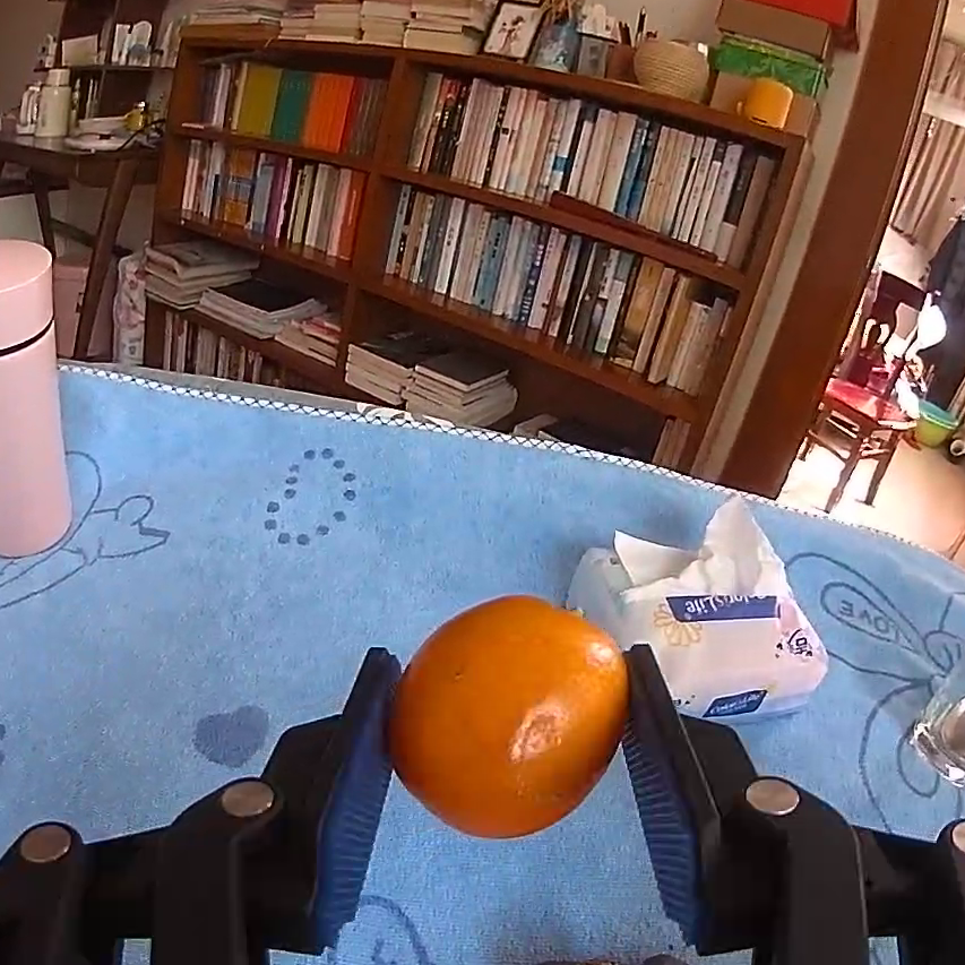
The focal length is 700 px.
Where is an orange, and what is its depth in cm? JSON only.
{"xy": [513, 703], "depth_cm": 10.4}
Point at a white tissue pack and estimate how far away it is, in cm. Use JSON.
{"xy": [739, 652], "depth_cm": 32.6}
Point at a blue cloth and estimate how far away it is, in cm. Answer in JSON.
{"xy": [35, 682], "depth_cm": 24.3}
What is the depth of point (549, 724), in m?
0.10
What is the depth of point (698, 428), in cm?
122.4
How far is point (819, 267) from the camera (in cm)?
121.6
